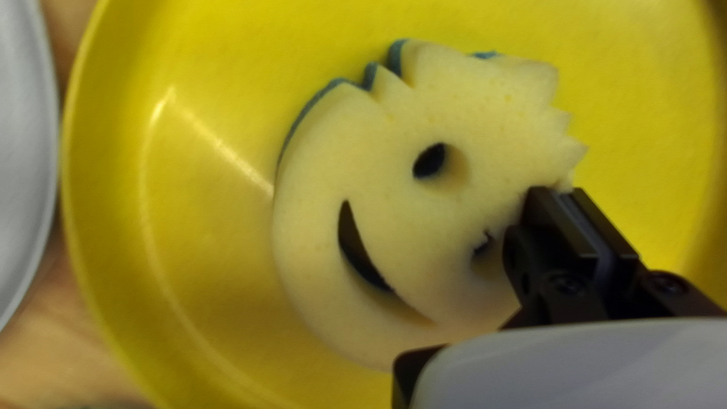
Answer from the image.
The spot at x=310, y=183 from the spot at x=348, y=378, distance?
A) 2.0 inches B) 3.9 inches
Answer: B
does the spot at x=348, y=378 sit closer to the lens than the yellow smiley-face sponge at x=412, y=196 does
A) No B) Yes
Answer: A
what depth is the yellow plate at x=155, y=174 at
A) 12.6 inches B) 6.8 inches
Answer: B
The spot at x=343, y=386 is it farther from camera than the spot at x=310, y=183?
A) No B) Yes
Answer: B
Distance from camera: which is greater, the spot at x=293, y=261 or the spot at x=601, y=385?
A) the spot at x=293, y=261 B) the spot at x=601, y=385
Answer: A
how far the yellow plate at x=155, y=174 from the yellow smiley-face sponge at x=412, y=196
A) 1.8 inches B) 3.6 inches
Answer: B
